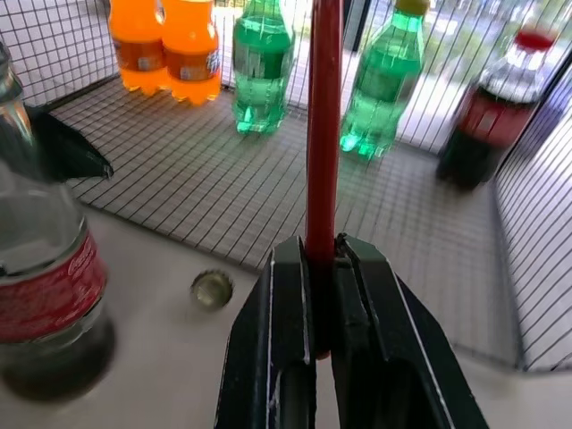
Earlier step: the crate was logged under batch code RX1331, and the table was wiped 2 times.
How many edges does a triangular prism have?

Nine edges

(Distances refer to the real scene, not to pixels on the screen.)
I'd like to know the distance between the point at (79, 217) and the point at (536, 99).

377 mm

What's the camera's distance to the point at (79, 217)?

155 mm

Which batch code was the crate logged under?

The crate was logged under batch code RX1331.

Is the point at (323, 90) or the point at (164, 38) the nearer one?

the point at (323, 90)

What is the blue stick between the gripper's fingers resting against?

The stick between the gripper's fingers is red, not blue.

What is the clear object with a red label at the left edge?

A bottle

Are the camera and the loose crown cap @ (211, 288) less than 590 mm apart?

yes

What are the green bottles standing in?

A wire mesh basket

